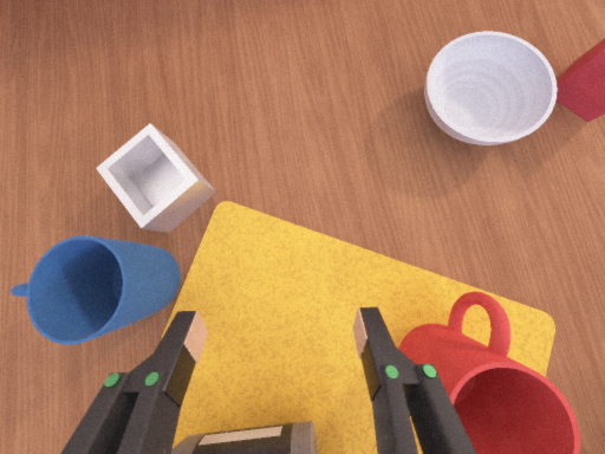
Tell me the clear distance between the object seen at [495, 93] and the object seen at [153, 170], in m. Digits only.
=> 0.228
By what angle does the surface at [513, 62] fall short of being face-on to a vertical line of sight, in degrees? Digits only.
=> 56
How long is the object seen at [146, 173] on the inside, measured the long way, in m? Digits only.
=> 0.063
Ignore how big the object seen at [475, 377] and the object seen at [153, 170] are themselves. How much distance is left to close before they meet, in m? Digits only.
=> 0.241
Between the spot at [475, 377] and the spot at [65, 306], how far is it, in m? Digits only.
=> 0.360
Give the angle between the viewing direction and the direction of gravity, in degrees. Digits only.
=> 9
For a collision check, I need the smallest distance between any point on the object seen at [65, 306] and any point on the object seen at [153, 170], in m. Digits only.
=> 0.015
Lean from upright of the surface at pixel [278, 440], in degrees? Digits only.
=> 13
